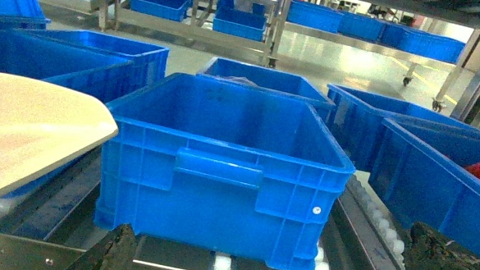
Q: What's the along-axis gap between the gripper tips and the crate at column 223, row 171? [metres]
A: 0.237
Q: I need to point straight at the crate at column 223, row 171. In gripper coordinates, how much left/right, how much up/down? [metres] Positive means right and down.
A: -0.026, 0.126
